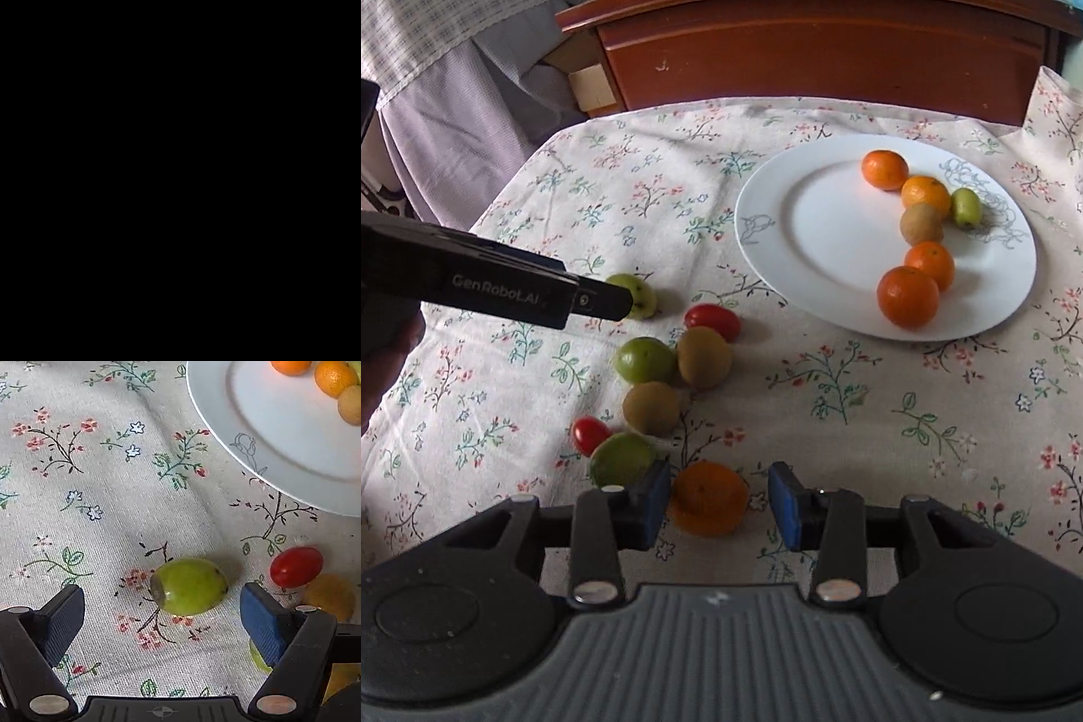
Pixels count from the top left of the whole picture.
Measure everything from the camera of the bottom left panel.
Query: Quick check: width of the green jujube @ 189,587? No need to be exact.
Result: Roughly 35 mm
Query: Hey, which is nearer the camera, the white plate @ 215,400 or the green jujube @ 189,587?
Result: The green jujube
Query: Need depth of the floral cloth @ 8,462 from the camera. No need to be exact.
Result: Roughly 219 mm
